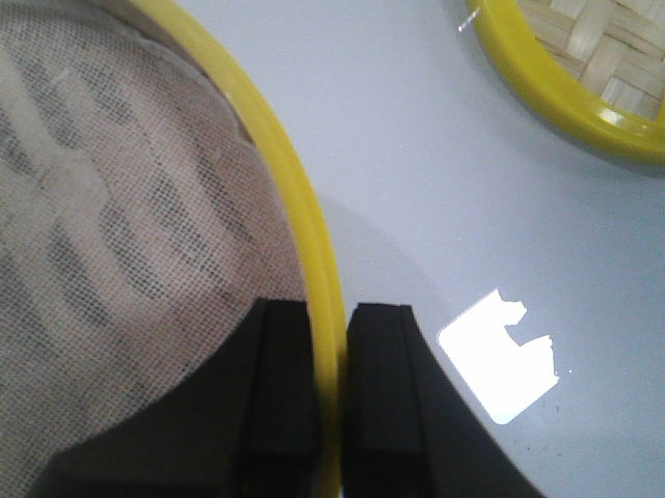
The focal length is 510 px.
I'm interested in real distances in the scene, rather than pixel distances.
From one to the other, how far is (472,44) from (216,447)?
0.243 m

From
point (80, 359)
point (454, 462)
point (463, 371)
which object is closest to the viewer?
point (454, 462)

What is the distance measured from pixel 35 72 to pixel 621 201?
25.6 centimetres

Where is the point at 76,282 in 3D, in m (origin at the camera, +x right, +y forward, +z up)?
(-0.070, 0.140, -0.016)

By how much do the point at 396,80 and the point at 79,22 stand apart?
0.150 meters

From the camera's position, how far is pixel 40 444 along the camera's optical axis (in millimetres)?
134

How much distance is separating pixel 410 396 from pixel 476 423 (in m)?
0.011

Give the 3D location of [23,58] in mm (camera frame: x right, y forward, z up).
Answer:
(-89, 148, 48)

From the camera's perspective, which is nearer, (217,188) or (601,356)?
(217,188)

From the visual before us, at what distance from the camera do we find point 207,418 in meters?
0.072

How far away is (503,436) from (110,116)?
0.692 ft

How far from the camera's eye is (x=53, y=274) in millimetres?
141

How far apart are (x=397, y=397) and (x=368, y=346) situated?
0.016 meters

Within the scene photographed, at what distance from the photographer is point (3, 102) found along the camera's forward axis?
0.148 meters

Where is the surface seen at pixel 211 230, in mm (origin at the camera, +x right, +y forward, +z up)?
(-34, 140, -1)

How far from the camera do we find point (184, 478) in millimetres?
60

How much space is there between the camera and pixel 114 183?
144 mm

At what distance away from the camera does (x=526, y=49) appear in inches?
9.46

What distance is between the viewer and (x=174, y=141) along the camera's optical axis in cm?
14.4

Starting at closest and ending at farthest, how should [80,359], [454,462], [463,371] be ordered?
[454,462]
[80,359]
[463,371]

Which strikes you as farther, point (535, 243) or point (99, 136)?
point (535, 243)

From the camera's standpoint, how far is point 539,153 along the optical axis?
256mm
